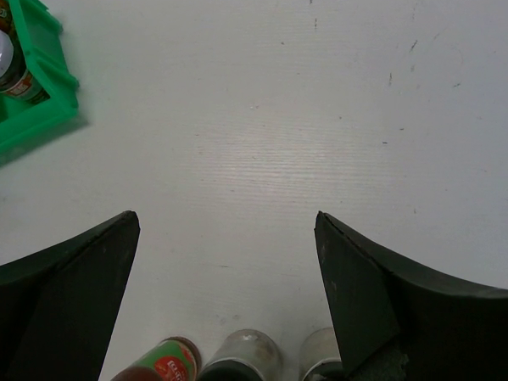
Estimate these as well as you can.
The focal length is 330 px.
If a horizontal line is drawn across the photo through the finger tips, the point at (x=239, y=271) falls below it.
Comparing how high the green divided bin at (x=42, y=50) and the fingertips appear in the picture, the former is higher.
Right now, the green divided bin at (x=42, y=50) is 0.344 m from the gripper tips.
